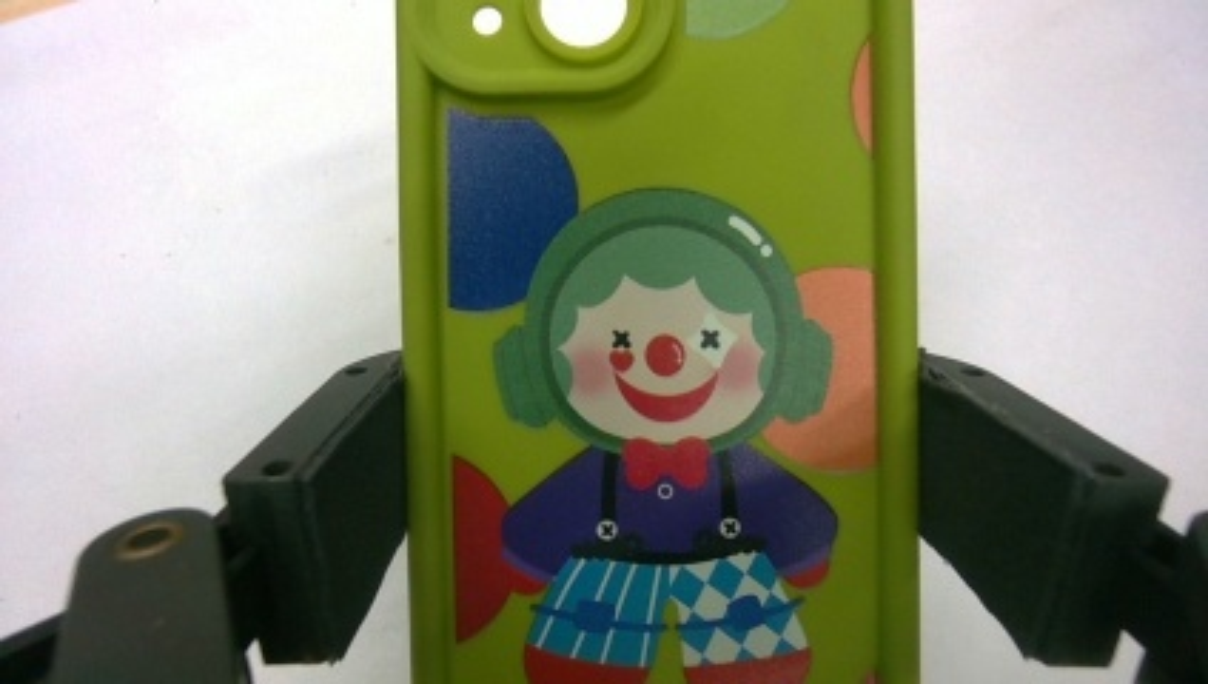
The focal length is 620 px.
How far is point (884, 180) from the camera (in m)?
0.081
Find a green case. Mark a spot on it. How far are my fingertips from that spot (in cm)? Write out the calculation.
Where the fingertips would meet: pixel (656, 383), depth ≈ 11.4 cm
Green case: pixel (659, 346), depth ≈ 8.2 cm
Forward = object depth − fingertip depth = 8.2 − 11.4 = -3.2 cm
Right of the fingertips ≈ -0.2 cm
Down from the fingertips ≈ -0.7 cm
Straight-line distance = √(forward² + right² + down²) = √((-3.2)² + (-0.2)² + (-0.7)²) = 3.3 cm
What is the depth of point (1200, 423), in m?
0.162
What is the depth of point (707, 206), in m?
0.081
